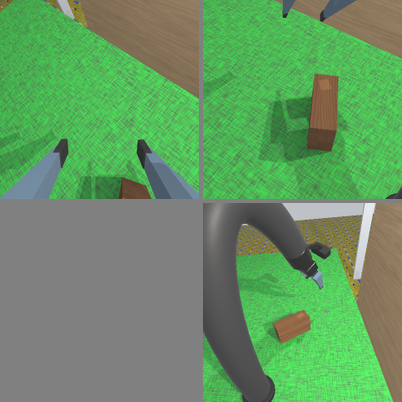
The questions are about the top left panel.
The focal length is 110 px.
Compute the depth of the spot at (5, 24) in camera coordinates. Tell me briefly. Around 43.4 centimeters.
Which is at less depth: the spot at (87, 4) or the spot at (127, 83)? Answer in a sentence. The spot at (127, 83) is nearer the lens.
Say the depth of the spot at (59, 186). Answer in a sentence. That's 24.5 centimeters.
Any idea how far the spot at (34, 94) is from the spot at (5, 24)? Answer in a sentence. I'd say 34.2 centimeters.
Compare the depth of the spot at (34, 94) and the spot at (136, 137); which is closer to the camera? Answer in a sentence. The spot at (136, 137) is nearer.
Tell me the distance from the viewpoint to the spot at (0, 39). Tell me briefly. Estimated at 41.6 centimeters.
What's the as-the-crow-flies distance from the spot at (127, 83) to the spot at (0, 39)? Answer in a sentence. It comes to 48.7 centimeters.
